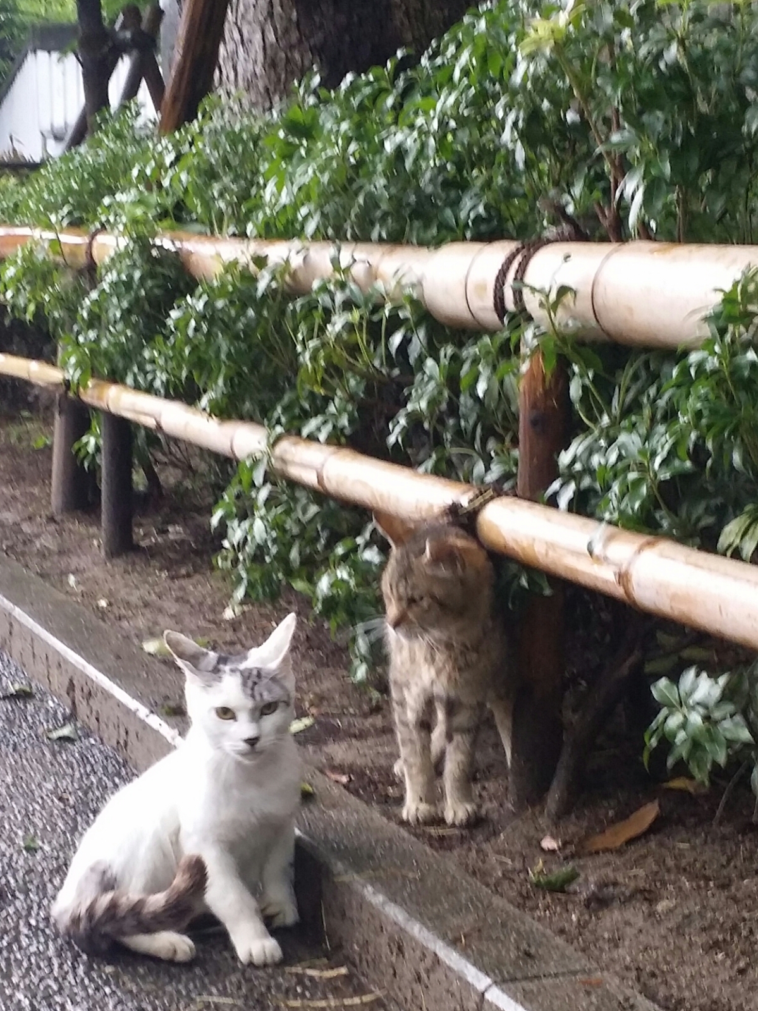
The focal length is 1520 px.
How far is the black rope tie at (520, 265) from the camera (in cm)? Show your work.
Opposite edges: (569, 221), (498, 319)
Actual span ≈ 23.9 cm
Span in the image = √((569 − 498)² + (319 − 221)²) = 121 px
Depth = focal length × actual span / span in the image = 1520 × 23.9 / 121 = 300.2 cm
